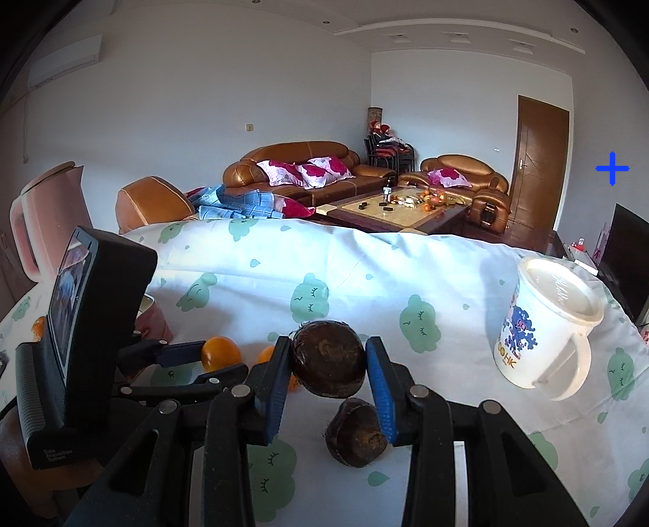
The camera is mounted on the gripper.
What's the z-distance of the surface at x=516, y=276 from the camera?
Approximately 242 mm.

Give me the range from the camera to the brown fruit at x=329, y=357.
Approximately 109 mm.

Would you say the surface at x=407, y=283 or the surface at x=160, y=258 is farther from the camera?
The surface at x=160, y=258.

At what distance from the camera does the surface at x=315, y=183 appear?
Approximately 2425 mm.

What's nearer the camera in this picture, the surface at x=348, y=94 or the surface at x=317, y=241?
The surface at x=317, y=241.

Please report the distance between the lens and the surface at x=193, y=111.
Approximately 1813 mm.

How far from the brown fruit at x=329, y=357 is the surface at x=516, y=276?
Approximately 270 mm.

